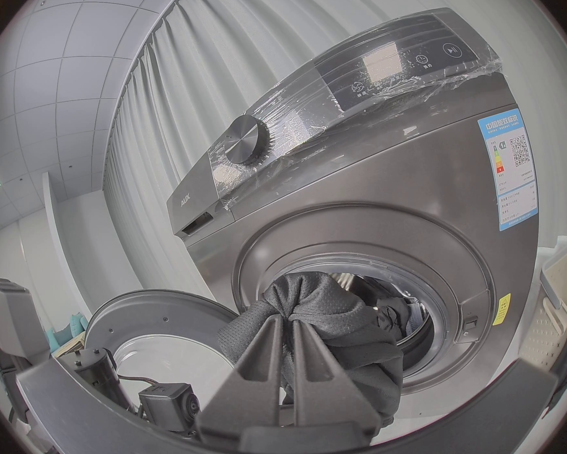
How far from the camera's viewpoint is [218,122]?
818mm

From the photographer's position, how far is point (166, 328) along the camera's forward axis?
252 mm

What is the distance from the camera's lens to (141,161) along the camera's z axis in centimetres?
137.5

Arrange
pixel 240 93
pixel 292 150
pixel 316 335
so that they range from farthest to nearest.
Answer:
pixel 240 93, pixel 292 150, pixel 316 335

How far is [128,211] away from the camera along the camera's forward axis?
6.637 feet

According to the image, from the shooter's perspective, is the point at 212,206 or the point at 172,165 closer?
the point at 212,206

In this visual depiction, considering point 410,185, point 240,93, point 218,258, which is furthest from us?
point 240,93

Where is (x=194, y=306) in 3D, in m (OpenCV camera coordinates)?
(-0.169, 0.151, 0.281)

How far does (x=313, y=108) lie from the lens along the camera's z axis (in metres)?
0.143

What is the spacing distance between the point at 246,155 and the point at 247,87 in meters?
0.822

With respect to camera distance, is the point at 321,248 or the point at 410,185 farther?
the point at 321,248

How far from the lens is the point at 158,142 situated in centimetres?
111.9

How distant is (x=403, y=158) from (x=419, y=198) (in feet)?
0.133

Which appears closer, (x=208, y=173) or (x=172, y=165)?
(x=208, y=173)

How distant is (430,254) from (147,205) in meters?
2.238

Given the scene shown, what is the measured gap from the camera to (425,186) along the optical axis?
0.409ft

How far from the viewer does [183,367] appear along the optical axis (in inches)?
10.04

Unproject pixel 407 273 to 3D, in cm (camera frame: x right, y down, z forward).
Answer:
(14.1, 5.3, 16.2)

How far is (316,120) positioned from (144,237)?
265.5 cm

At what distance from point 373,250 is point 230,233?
0.685ft

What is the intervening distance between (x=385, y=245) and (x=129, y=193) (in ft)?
9.154

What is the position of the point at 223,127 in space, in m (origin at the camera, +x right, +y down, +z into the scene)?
(-0.331, -0.549, 0.819)

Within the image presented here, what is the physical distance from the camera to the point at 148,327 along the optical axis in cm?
23.7
